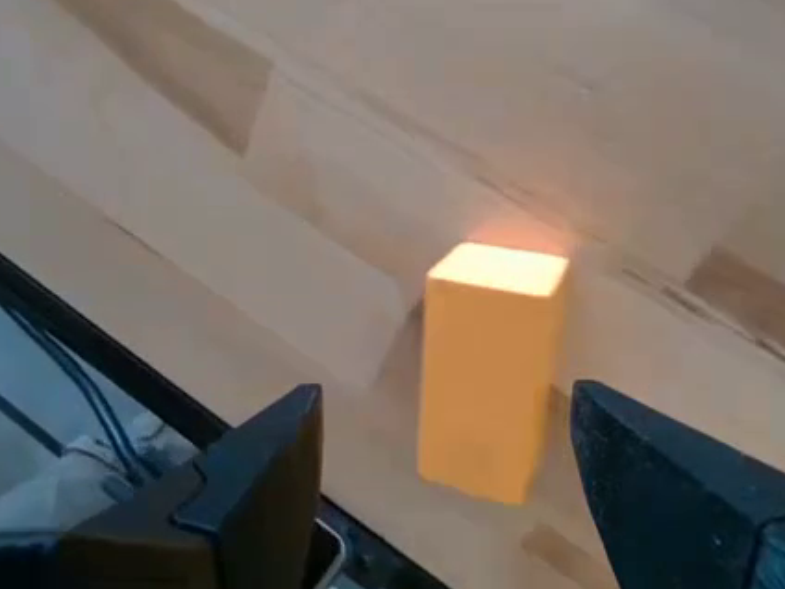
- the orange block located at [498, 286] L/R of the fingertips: right
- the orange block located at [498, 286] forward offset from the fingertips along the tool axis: 3.3 cm
